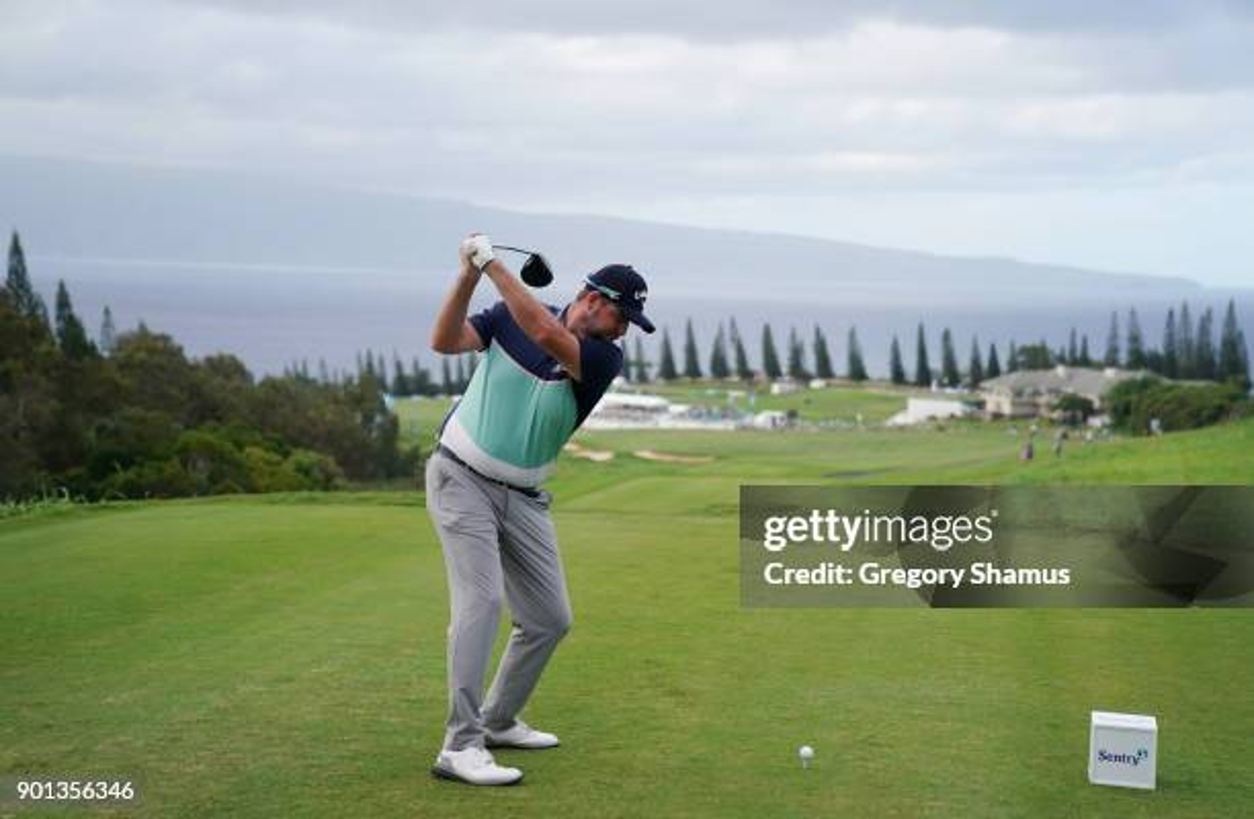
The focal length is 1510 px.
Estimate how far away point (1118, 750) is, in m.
6.477
